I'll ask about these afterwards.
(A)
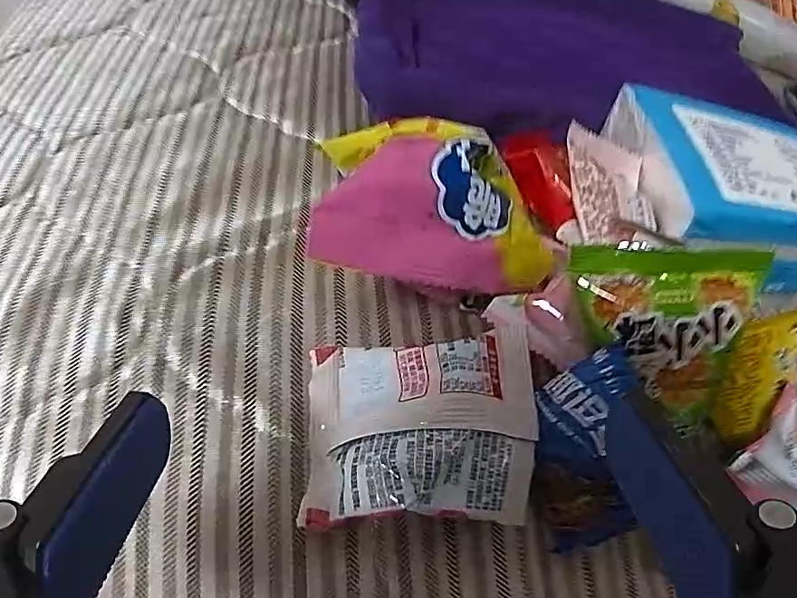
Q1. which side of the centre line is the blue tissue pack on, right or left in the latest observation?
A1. Right.

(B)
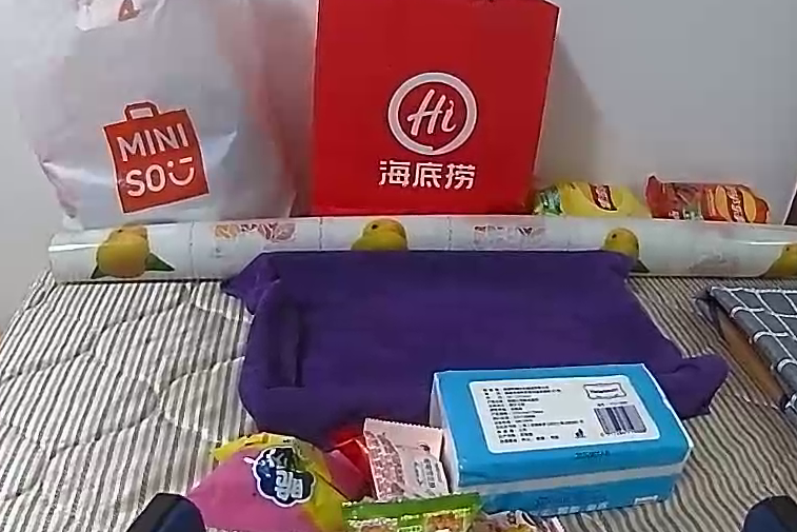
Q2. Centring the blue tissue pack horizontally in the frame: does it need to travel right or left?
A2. Left.

